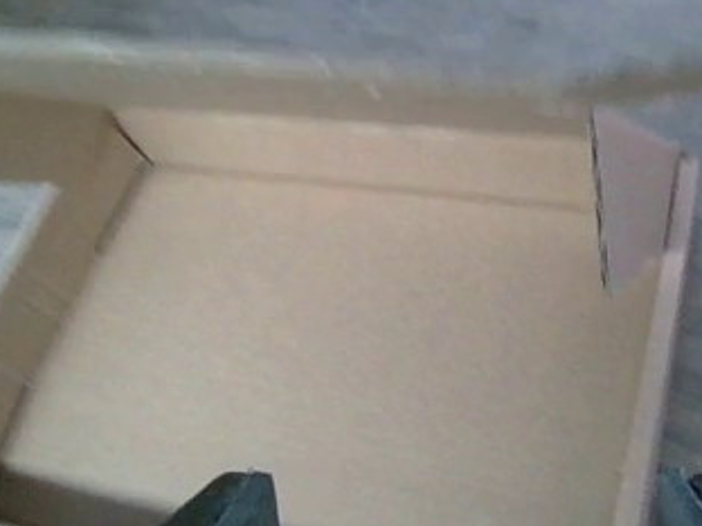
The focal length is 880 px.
A straight line from the surface at (x=383, y=252) to the surface at (x=628, y=300) would be 7.9cm long.
In camera coordinates, the surface at (x=185, y=351) has a depth of 28.9cm.
The surface at (x=201, y=266) appears at a camera distance of 30.4cm.
